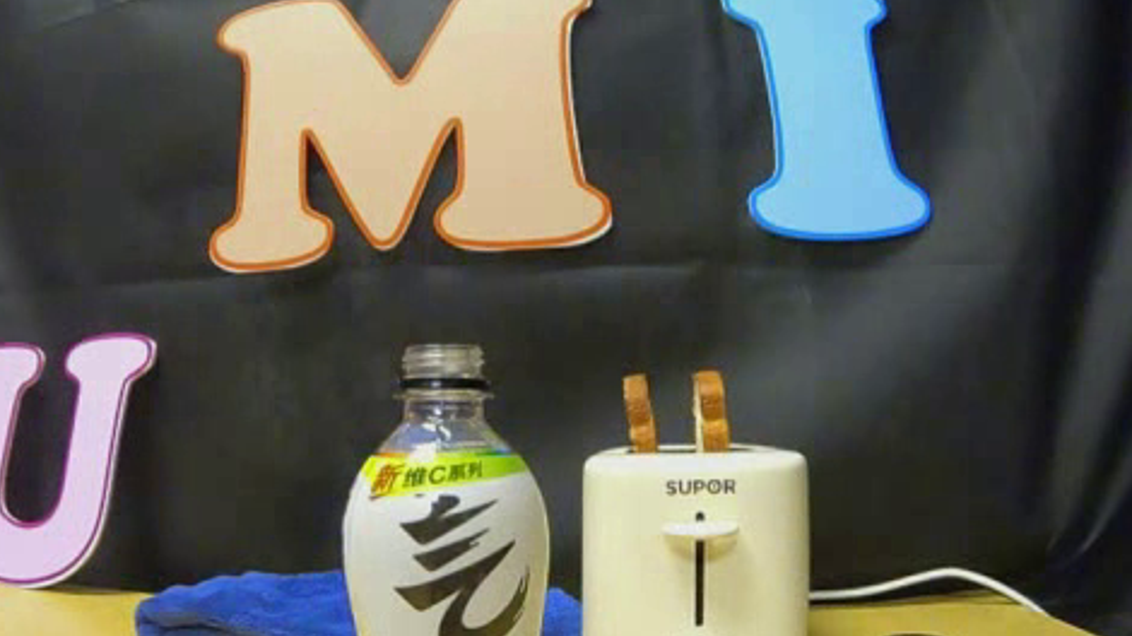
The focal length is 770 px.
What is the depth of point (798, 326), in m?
0.647
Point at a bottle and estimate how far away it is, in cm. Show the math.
Location: (449, 617)
Edge pixels: (356, 623), (541, 620)
Apparent size = √((541 − 356)² + (623 − 620)²) = 185 px
Real size ≈ 5.7 cm
Depth = focal length × real size ÷ apparent size = 770 × 5.7 ÷ 185 = 23.7 cm
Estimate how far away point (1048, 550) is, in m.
0.605
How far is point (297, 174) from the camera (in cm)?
69.7
